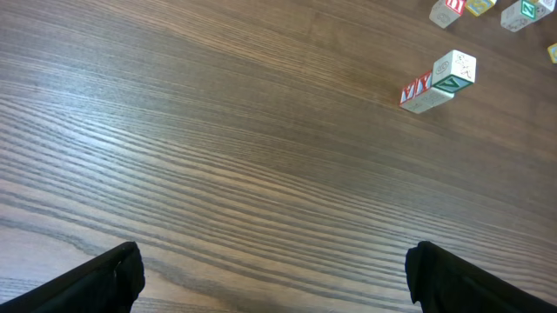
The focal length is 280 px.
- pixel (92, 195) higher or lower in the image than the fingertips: higher
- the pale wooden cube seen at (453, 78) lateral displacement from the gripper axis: 18.4 cm to the right
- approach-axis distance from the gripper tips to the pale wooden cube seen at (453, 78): 23.1 cm
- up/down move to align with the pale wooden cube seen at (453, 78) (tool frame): 1.7 cm up
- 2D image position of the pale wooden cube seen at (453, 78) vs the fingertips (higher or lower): higher
